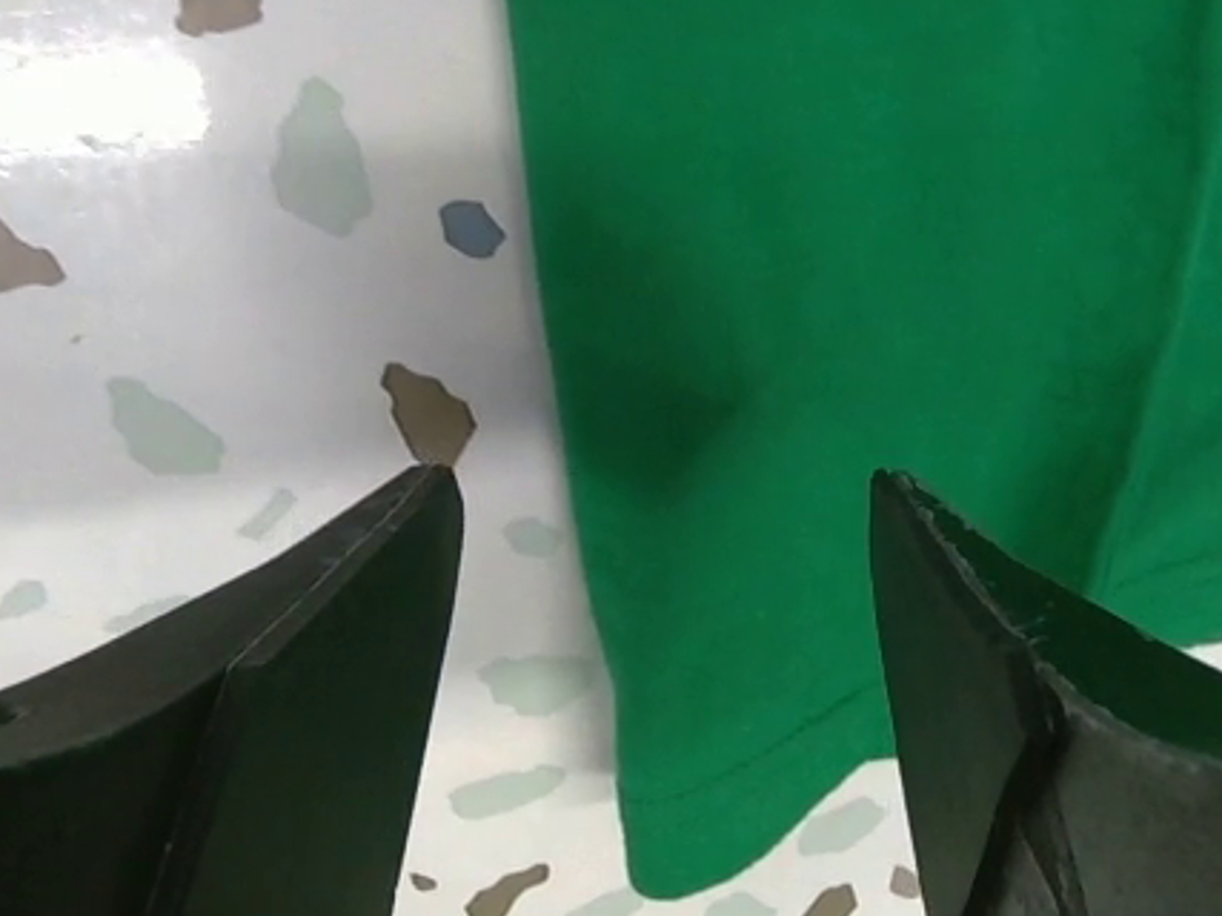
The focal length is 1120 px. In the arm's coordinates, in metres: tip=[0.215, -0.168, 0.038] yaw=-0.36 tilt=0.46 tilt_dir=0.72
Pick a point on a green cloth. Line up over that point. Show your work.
Green cloth: at (1068, 24)
Spot straight below the gripper: (625, 388)
Gap right in the image ≈ 0.067 m
Gap up in the image ≈ 0.054 m
Image right, in the arm's axes = (cos(yaw), sin(yaw)) = (cos(-0.36), sin(-0.36)) = (0.936, -0.352)
Image up, in the arm's axes = (-sin(yaw), cos(yaw)) = (0.352, 0.936)
Move = gap right * image right + gap up * image up = 0.067 * (0.936, -0.352) + 0.054 * (0.352, 0.936) = (0.082, 0.027) m
New position = tip + move = (0.215, -0.168) + (0.082, 0.027) = (0.297, -0.141) m
Distance to move = sqrt(0.082^2 + 0.027^2) = 0.086 m
Lined up already (within 0.02 m)? 0.086 >= 0.02, so no
